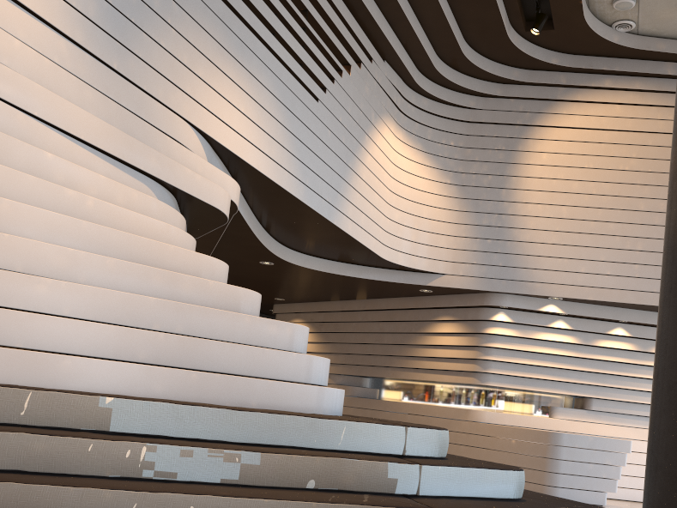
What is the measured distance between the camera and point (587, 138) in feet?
34.6

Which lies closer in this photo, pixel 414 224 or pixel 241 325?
pixel 241 325

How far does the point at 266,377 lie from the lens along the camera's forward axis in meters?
4.26

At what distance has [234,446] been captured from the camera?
354 cm

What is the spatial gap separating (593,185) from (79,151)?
25.3ft

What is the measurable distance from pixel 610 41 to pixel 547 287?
3.23 m

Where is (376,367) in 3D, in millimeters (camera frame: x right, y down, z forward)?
(625, 1877, 12382)

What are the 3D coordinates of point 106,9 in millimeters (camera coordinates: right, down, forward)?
(-1399, -1461, 4777)

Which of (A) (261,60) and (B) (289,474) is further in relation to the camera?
(A) (261,60)

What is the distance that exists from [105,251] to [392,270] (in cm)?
670

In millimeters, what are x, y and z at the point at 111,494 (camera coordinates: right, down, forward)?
(-927, 977, 2990)

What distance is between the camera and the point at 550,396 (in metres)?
11.2

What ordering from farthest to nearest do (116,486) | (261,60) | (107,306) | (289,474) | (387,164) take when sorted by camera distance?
1. (387,164)
2. (261,60)
3. (107,306)
4. (289,474)
5. (116,486)

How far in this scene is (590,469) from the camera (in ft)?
31.9

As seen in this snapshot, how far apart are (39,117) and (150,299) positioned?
3.89 ft

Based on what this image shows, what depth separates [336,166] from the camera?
827 cm

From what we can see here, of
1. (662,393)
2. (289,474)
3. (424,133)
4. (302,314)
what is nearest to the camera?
(662,393)

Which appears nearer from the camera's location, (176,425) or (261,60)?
(176,425)

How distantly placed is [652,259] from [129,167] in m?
7.56

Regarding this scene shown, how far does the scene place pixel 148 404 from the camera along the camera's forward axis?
11.4ft

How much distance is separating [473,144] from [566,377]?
3.57 metres

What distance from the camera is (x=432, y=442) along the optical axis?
417 cm

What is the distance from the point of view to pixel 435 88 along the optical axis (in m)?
10.6
